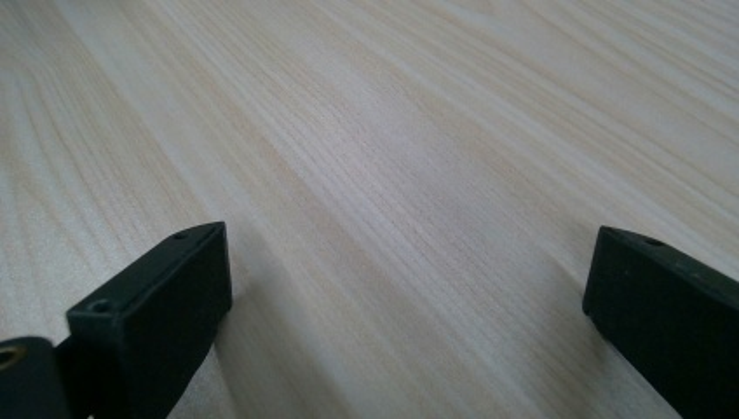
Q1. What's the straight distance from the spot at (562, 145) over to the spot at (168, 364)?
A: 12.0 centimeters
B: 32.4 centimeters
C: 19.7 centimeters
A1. A

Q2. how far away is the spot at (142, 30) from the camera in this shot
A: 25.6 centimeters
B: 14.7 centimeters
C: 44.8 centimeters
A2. B

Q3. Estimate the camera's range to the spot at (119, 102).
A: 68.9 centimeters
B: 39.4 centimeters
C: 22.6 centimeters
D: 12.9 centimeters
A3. D

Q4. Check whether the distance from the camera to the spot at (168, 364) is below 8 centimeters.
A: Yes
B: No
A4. A

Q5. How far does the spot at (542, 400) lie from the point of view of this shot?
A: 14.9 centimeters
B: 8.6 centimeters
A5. B

